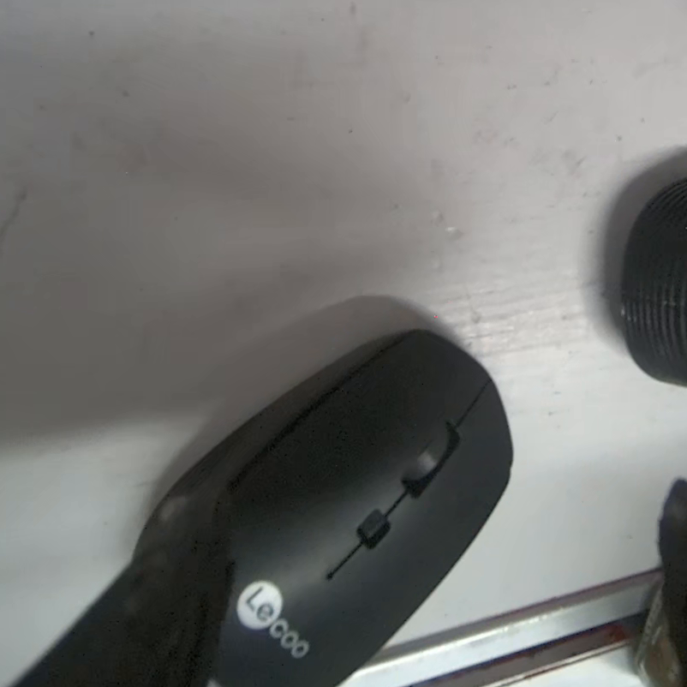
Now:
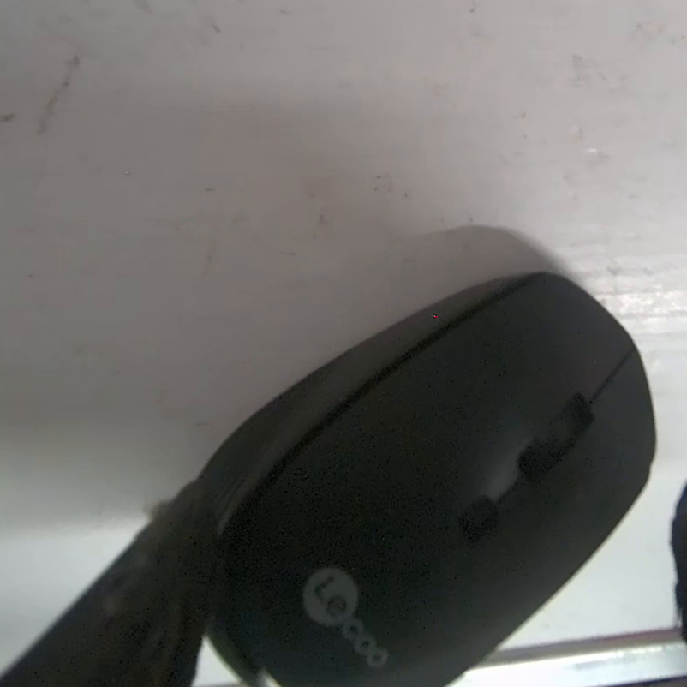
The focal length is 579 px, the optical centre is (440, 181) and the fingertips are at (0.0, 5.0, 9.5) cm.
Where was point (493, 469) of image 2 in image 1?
[383, 488]
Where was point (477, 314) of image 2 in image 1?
[366, 368]
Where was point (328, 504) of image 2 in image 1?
[255, 532]
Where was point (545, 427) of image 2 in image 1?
[422, 450]
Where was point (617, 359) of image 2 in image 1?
[476, 390]
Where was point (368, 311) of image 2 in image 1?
[280, 372]
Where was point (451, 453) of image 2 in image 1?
[349, 479]
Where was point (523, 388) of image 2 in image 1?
[404, 421]
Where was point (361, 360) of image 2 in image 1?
[279, 412]
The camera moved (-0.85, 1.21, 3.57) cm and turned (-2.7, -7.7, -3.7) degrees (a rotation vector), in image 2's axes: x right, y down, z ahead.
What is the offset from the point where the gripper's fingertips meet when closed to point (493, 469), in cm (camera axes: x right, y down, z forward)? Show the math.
Match in image 1: (383, 488)
Lens distortion: small
Corrected for the turn = (383, 488) rotated by (2.7, 7.7, 3.7) degrees = (443, 450)
Parallax in x = 443 - 493 = -50 px
Pixels from centre = 443 - 440 = 3 px
Depth = (focal length × move right - pixels from centre × move ahead) / parallax = (579 × (-0.85) - 3 × 3.57) / (-50) = (-492.15 - 10.71) / (-50) = -502.86 / (-50) = 10.1 cm
Right of the camera ≈ 0.9 cm
Down from the camera ≈ 4.7 cm
From the fingertips = (right, down, depth) - fingertips = (0.9, 4.7, 10.1) - (0.0, 5.0, 9.5) = (0.9, -0.3, 0.6) cm
Between the fingers? maybe
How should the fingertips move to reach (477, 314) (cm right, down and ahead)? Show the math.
Match in image 1: (366, 368)
Lens distortion: small
Corrected for the turn = (366, 368) rotated by (2.7, 7.7, 3.7) degrees = (434, 334)
Parallax in x = 434 - 477 = -43 px
Pixels from centre = 434 - 440 = -6 px
Depth = (focal length × move right - pixels from centre × move ahead) / parallax = (579 × (-0.85) - (-6) × 3.57) / (-43) = (-492.15 - (-21.42)) / (-43) = -470.73 / (-43) = 10.9 cm
Right of the camera = (x - centre x) × depth / focal length = (477 - 440) × 10.9 / 579 = 0.7 cm
Down from the camera = (y - centre y) × depth / focal length = (314 - 181) × 10.9 / 579 = 2.5 cm
From the fingertips = (right, down, depth) - fingertips = (0.7, 2.5, 10.9) - (0.0, 5.0, 9.5) = (0.7, -2.5, 1.4) cm
Between the fingers? no
